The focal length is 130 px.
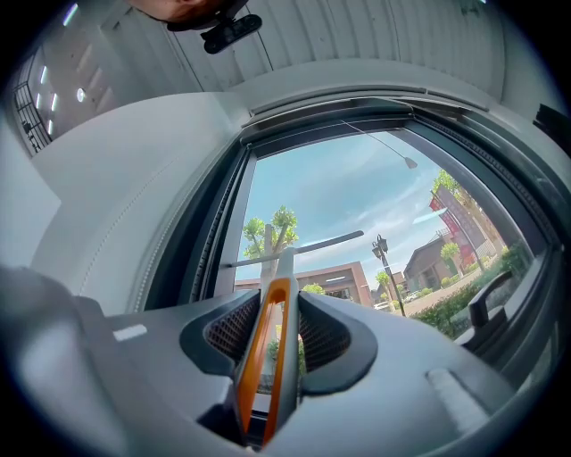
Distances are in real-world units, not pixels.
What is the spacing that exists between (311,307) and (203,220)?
0.858 ft

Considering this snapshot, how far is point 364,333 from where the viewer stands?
4.2 centimetres

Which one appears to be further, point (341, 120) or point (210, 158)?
point (341, 120)

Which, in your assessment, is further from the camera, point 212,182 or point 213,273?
point 212,182

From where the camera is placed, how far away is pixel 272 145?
0.523m

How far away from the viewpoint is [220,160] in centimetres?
38.8

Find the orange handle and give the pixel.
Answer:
(252, 378)

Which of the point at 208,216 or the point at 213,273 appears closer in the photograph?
the point at 213,273

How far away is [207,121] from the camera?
365mm

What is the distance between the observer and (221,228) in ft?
0.838

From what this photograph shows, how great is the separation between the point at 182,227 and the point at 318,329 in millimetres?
254

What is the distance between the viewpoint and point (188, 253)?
203 mm

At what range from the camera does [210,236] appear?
225 mm

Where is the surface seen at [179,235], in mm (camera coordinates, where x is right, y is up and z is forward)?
(-178, -17, 200)

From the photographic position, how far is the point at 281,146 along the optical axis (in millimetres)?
537

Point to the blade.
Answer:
(297,251)

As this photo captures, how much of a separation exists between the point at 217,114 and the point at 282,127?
0.280 metres

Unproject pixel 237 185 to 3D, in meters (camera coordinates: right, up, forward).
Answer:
(-0.128, 0.113, 0.364)

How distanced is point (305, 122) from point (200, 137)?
402 mm
